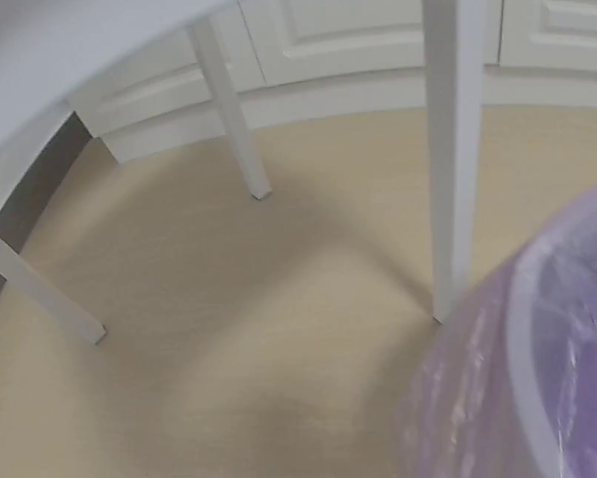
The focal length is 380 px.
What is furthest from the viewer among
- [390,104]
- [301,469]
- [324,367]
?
[390,104]

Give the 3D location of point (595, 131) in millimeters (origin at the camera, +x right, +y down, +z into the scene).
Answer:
(497, -228, 565)

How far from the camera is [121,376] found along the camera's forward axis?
0.490 metres

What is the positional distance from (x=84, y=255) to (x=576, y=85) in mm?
938

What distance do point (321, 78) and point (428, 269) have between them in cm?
43.0

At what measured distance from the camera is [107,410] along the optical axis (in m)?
0.461

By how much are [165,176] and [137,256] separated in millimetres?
206

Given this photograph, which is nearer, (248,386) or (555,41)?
(248,386)

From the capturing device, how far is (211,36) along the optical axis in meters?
0.470

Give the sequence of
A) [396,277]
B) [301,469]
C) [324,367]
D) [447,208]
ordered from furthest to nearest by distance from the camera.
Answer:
[396,277]
[324,367]
[301,469]
[447,208]

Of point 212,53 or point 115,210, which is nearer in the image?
point 212,53

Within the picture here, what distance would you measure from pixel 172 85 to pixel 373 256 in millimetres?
518

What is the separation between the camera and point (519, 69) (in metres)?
0.612

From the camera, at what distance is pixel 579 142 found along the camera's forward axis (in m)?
0.551

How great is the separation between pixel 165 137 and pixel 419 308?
0.659 metres

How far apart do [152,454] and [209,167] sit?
51.4 cm

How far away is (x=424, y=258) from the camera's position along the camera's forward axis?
465mm

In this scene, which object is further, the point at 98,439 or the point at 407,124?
the point at 407,124

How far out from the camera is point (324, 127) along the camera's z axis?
29.23 inches

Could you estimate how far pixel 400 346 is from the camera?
391 millimetres

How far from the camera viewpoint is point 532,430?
101 mm

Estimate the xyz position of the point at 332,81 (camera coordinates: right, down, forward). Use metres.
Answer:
(0.050, -0.285, 0.709)

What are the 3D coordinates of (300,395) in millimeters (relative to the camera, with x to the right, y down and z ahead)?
(-3, 162, 389)
